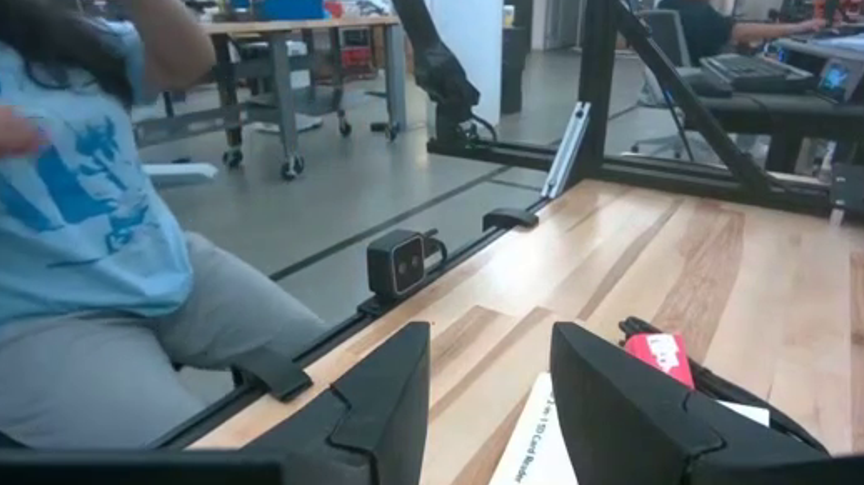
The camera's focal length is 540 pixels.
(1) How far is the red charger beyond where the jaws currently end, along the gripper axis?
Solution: 19.3 centimeters
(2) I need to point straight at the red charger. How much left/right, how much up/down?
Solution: Right by 12.7 centimeters; down by 11.6 centimeters
